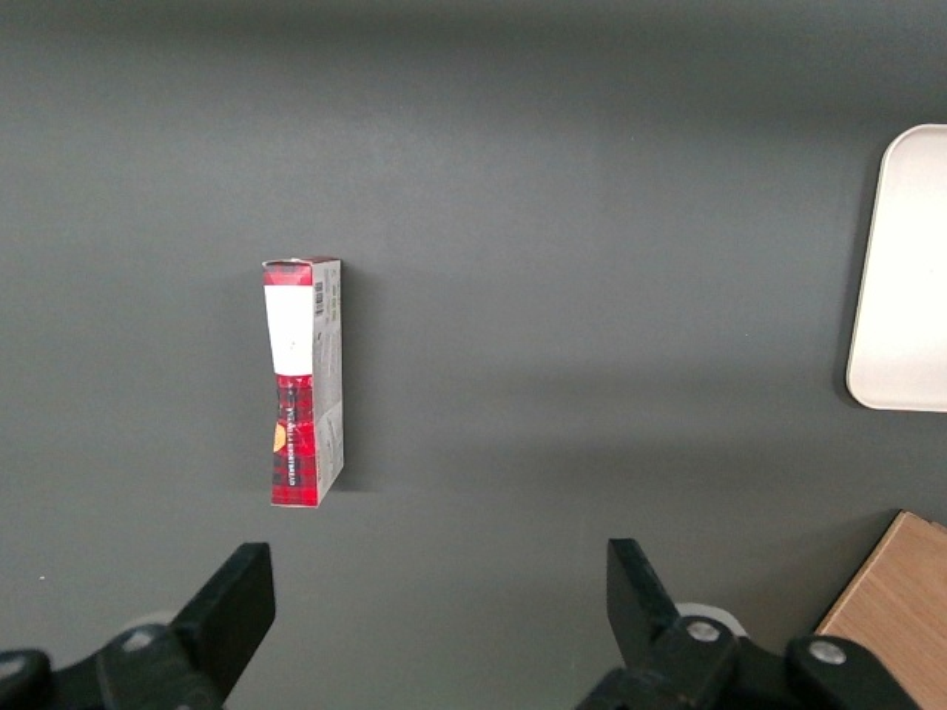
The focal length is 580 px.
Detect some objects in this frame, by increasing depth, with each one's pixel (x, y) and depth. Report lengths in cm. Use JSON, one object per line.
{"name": "red and white box", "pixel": [302, 296], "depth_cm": 42.9}
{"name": "brown wooden block", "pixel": [894, 605], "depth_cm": 53.4}
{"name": "white plastic tray", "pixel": [898, 355], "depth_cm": 53.7}

